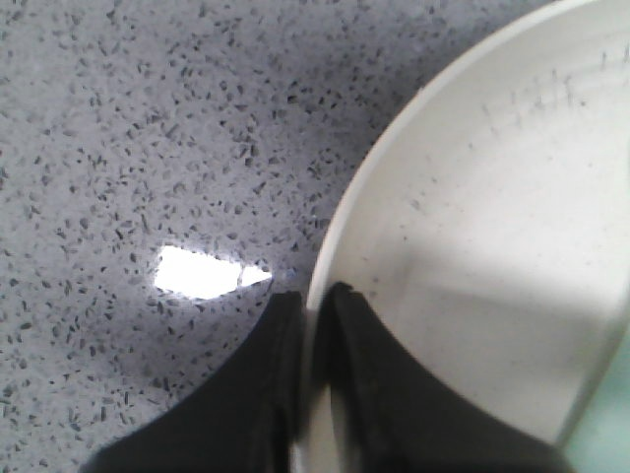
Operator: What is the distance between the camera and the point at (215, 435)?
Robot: Approx. 6.3 centimeters
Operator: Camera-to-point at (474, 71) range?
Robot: Approx. 12.0 centimeters
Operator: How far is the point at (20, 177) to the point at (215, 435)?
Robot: Approx. 11.5 centimeters
